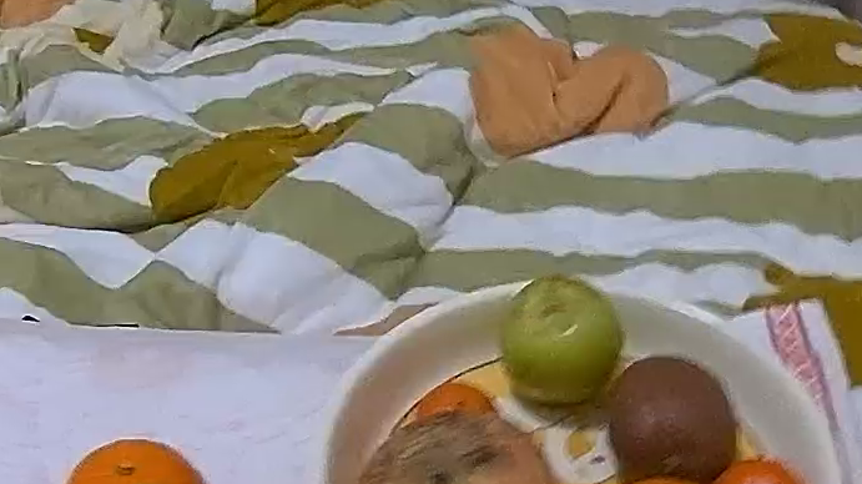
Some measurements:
Q1. If you pan a magnifier upward starting at the photo's bottom edge, which of the green apple seen at (558, 336) or the kiwi seen at (673, 421) does it pass over first?
A1. The kiwi

Q2. From the middle of the image, which direction, right or left, should a sideways sweep go so that it reaches the border having never met the bowl seen at (682, 328)?
A2. Left

